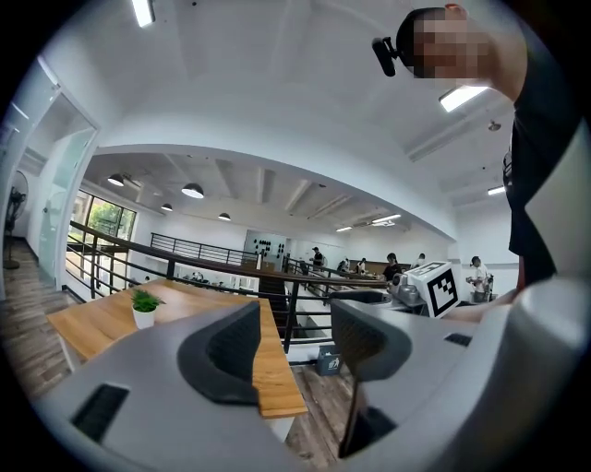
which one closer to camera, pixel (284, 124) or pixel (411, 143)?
Pixel (284, 124)
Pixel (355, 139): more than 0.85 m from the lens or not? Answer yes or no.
Yes
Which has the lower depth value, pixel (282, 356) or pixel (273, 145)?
Pixel (282, 356)
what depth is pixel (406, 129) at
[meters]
Around 1.71 m
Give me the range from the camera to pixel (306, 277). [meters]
Around 1.44 m
